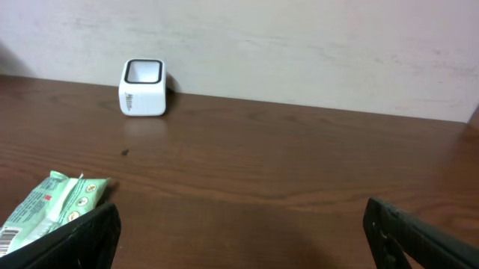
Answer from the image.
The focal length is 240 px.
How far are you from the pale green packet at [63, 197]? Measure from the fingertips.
26.1 centimetres

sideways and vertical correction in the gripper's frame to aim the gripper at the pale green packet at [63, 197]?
left by 19.4 centimetres; down by 10.5 centimetres

